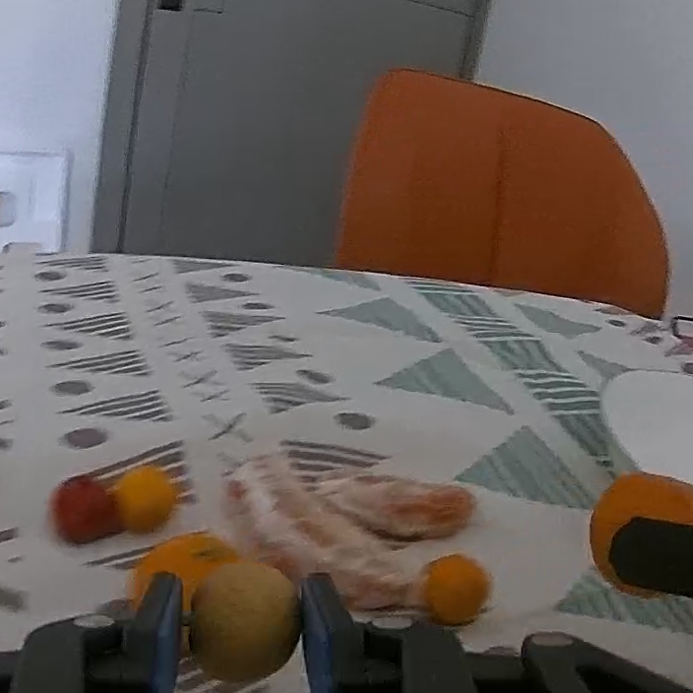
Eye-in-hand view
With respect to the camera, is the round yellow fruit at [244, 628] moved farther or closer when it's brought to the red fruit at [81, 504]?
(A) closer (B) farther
(B)
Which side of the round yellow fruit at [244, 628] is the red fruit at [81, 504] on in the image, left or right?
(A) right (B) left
(B)
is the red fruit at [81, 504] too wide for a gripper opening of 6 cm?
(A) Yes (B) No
(B)
